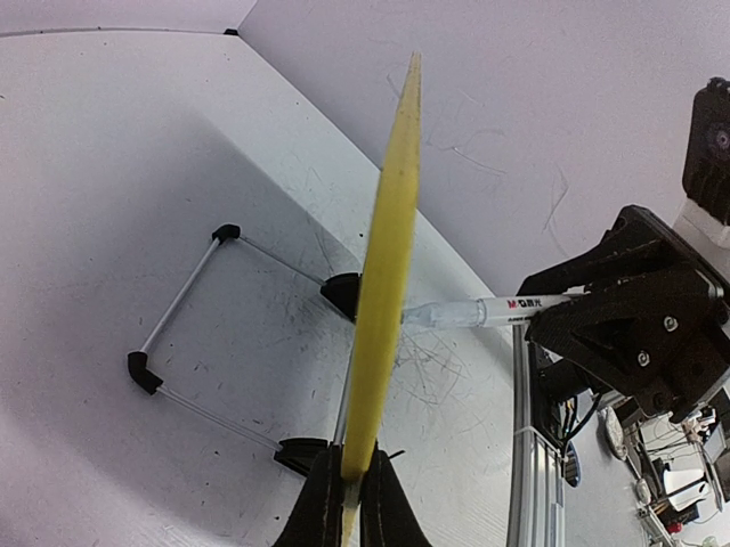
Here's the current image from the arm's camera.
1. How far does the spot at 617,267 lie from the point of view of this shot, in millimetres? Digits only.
139
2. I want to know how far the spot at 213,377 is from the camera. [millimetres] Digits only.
224
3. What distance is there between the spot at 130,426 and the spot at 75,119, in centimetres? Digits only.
25.5
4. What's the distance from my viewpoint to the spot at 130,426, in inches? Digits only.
6.7
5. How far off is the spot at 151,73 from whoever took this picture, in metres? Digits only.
0.362
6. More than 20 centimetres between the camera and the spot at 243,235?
Yes.
